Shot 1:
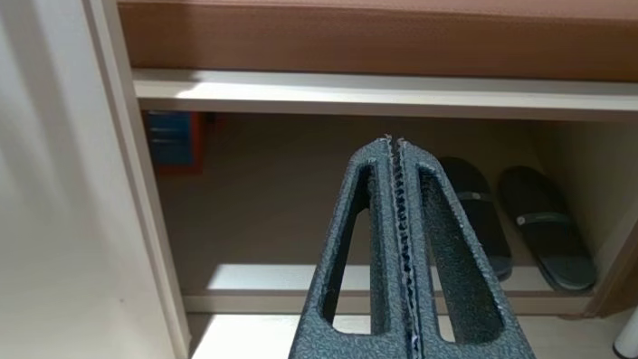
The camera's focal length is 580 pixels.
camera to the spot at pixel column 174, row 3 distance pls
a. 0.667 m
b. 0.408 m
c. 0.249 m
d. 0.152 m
a
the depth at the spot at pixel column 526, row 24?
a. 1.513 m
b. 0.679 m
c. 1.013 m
b
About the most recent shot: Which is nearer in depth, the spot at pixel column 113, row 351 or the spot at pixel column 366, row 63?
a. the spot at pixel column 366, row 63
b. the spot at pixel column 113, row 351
a
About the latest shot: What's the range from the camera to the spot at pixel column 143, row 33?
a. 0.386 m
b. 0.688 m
b
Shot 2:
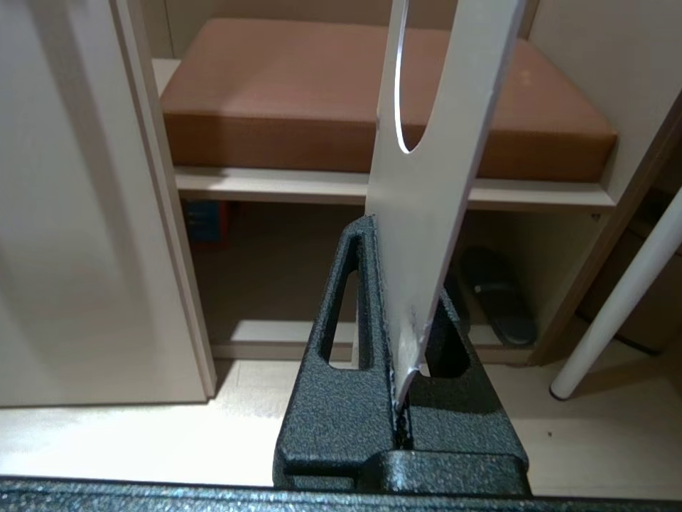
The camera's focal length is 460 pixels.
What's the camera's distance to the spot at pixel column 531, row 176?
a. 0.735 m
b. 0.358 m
a
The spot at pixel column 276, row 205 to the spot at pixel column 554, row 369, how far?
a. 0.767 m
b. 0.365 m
a
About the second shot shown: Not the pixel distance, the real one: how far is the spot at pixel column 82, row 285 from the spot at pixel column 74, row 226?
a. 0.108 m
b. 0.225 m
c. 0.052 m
a
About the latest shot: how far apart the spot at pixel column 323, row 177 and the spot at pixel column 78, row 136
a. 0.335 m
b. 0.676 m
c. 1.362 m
a
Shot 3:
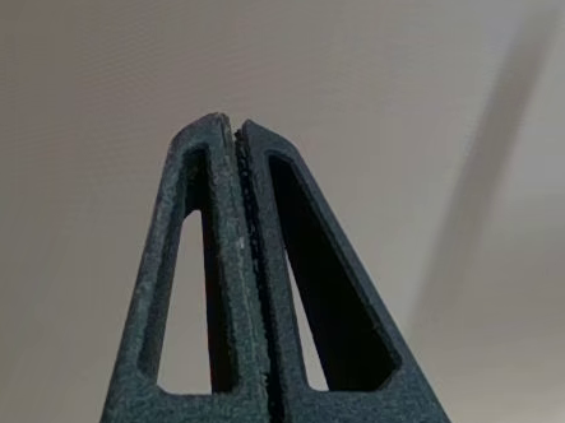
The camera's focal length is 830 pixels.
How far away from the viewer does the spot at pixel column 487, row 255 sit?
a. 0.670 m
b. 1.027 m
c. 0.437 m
a
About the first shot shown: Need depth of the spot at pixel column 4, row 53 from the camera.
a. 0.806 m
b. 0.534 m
b
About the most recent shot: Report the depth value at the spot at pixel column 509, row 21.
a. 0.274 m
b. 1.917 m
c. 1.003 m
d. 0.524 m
d
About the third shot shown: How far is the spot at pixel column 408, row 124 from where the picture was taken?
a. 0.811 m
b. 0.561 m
b
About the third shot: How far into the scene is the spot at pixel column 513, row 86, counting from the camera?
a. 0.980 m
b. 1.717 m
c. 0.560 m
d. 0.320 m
c
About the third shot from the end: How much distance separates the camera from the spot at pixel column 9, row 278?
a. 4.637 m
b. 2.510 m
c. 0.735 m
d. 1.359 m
c
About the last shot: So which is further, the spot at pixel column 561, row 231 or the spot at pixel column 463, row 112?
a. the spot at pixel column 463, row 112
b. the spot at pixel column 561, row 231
b
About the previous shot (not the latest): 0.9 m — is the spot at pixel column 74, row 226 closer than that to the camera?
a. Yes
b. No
a
